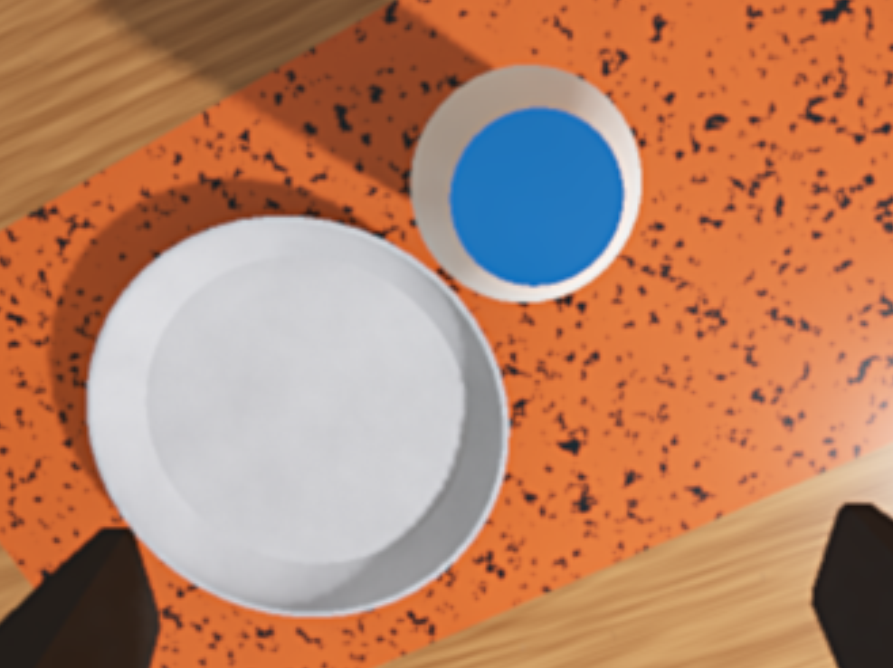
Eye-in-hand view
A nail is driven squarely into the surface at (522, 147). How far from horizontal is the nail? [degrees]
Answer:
90 deg
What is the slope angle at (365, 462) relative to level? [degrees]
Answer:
0 deg
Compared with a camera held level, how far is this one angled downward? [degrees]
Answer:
77 deg
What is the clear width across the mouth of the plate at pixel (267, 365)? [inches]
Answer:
5.9 inches
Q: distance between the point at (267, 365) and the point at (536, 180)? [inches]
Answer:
7.2 inches
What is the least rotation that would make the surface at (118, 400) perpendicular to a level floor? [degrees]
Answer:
44 deg
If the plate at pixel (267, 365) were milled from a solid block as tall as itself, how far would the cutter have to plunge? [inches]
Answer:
0.6 inches
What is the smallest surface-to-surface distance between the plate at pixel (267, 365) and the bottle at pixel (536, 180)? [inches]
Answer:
0.6 inches
